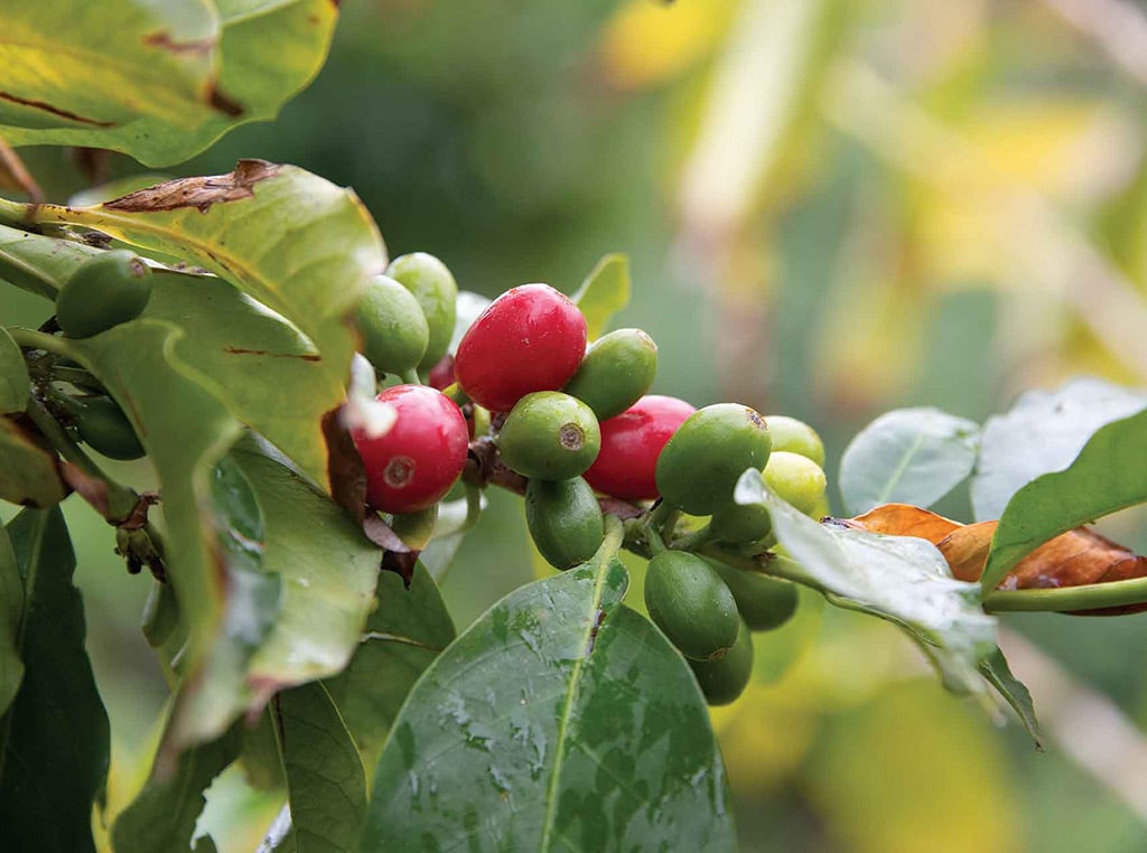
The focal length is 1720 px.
How far into the scene is the green coffee cherry at (429, 298), counting from the camera?
approximately 224 millimetres

Camera distance of the red coffee cherry at (521, 346)?
approximately 205 millimetres

At what distance from the camera does the sunlit leaf at (264, 256) appear?
approximately 185 millimetres

Is the spot at pixel (90, 324) in excess of 400 millimetres from the lens?
no

